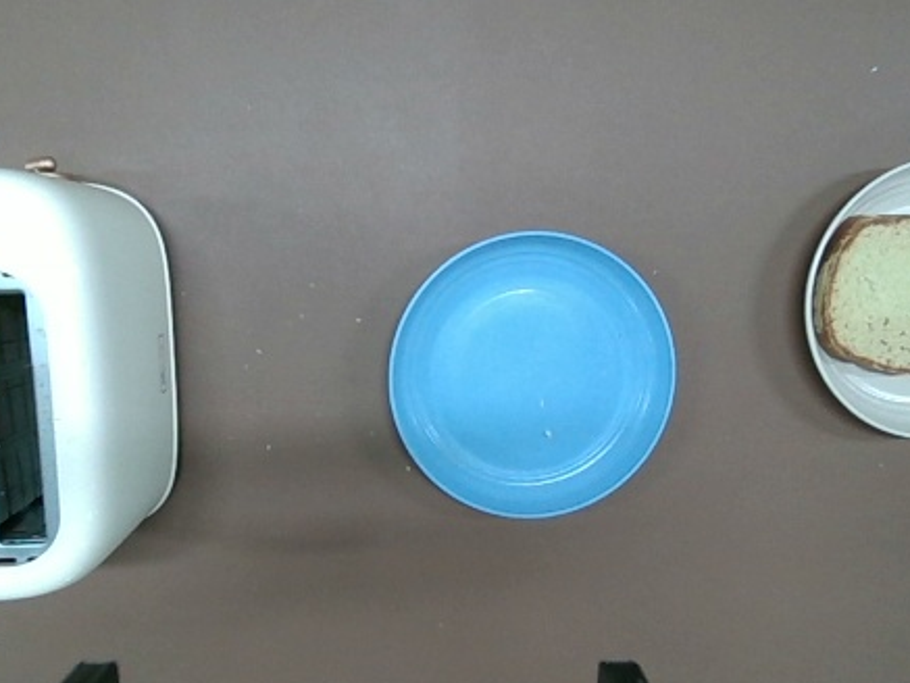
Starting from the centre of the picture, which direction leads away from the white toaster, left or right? right
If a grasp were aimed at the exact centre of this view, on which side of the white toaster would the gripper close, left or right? right
